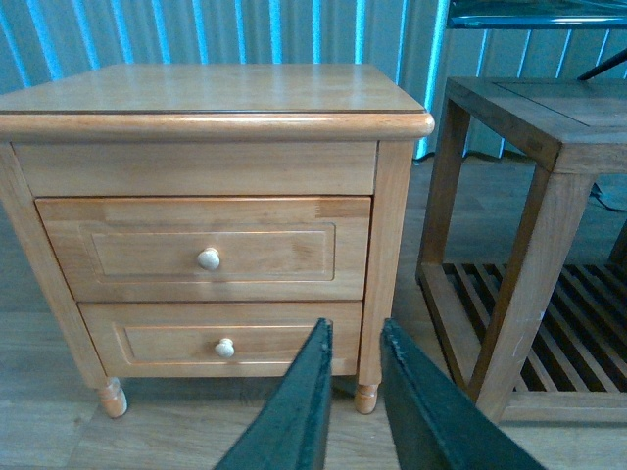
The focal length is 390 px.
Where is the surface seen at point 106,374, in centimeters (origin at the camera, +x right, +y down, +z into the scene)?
(-31.2, 20.2, 58.1)

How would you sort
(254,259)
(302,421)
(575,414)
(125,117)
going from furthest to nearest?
(575,414) → (254,259) → (125,117) → (302,421)

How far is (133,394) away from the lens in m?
0.686

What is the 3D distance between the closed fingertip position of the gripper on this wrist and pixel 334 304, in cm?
41.5

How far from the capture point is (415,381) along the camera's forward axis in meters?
0.077

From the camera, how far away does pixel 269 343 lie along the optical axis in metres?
0.546

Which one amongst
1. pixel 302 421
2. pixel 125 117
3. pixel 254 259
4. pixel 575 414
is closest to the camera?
pixel 302 421

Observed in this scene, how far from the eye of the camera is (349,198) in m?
0.431

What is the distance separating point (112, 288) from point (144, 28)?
4.127 ft

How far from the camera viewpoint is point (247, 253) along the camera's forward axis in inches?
18.23

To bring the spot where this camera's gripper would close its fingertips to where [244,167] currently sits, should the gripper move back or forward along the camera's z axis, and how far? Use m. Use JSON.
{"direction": "forward", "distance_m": 0.309}

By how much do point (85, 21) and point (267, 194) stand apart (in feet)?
4.645

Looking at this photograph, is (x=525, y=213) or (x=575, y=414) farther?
(x=575, y=414)

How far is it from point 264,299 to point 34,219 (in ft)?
0.913

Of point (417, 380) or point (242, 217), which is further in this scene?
point (242, 217)

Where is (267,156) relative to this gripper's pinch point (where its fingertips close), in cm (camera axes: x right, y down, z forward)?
(-5.6, -10.9, 30.3)

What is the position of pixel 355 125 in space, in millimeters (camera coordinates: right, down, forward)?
(39, -111, 377)

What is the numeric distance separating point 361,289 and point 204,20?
4.198 ft

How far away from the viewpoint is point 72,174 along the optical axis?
0.411m

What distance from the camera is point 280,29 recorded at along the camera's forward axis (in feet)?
4.484

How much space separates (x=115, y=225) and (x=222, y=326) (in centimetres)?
18.9

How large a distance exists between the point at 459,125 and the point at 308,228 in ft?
1.477

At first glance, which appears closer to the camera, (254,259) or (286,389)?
(286,389)

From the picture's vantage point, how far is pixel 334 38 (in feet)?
4.509

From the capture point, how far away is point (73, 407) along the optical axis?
0.664m

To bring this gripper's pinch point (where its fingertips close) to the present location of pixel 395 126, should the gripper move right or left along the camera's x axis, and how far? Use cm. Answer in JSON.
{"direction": "right", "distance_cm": 7.1}

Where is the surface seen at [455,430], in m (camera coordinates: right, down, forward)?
(0.023, 0.031, 0.064)
